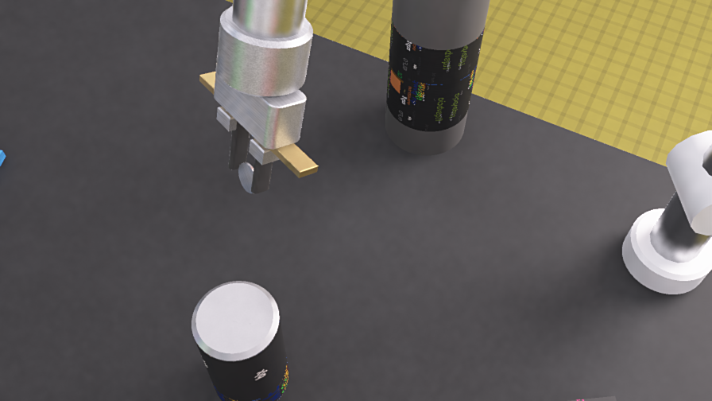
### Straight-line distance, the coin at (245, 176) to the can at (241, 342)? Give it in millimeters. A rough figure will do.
124 mm

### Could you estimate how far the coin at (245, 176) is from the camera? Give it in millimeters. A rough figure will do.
567 mm

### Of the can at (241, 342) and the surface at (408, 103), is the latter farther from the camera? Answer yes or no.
Yes

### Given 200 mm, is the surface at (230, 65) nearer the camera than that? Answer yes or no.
No

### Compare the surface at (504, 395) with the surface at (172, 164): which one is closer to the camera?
The surface at (504, 395)

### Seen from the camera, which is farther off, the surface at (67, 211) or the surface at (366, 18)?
The surface at (366, 18)

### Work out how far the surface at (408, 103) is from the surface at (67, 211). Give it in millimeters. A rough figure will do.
363 mm

